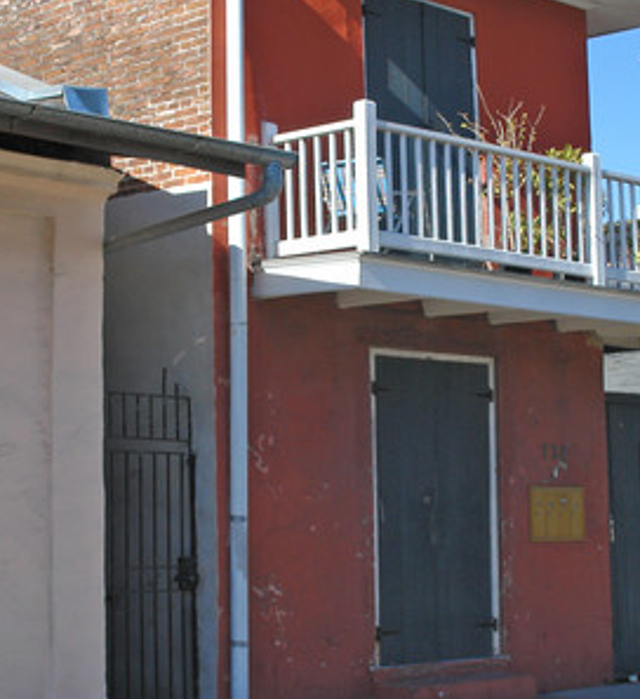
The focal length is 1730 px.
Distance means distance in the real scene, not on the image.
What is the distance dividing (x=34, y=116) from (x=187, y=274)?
2966 mm

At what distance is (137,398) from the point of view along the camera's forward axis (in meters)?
11.9

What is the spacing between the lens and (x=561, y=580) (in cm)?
1427

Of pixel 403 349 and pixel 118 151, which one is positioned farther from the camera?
pixel 403 349

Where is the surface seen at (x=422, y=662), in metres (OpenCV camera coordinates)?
(0.77, 2.35, 13.09)

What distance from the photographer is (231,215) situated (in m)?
11.3

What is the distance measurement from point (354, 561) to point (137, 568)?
1.70m

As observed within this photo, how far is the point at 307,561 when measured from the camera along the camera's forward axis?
485 inches

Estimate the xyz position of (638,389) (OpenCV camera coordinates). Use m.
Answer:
(4.39, 0.55, 23.75)

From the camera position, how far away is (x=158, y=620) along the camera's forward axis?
1185 cm

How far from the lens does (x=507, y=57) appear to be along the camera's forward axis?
14.5 meters

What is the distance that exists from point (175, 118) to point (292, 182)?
3.14 ft

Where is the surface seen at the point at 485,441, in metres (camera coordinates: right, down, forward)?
(1.33, 0.73, 13.86)

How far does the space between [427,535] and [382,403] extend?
42.9 inches

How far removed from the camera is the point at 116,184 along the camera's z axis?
36.8ft

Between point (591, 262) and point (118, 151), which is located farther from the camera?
point (591, 262)

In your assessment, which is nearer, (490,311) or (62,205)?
(62,205)

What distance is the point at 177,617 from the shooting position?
1186cm

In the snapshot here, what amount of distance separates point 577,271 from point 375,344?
5.43 feet

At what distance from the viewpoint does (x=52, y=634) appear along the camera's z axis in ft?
35.1

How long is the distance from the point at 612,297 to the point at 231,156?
430 cm
